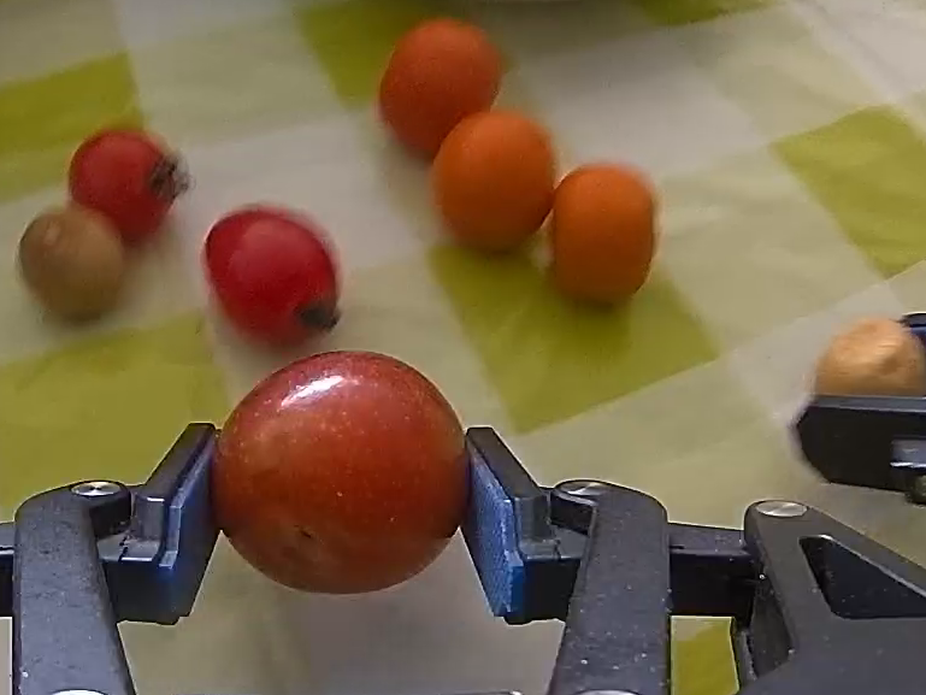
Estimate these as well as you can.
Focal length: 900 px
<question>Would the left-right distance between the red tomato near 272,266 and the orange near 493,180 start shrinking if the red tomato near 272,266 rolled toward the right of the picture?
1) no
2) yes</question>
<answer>2</answer>
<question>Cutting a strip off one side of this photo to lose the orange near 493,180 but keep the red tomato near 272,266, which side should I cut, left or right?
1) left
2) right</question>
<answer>2</answer>
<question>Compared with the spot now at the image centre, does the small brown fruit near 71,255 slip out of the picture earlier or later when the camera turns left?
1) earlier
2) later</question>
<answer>2</answer>
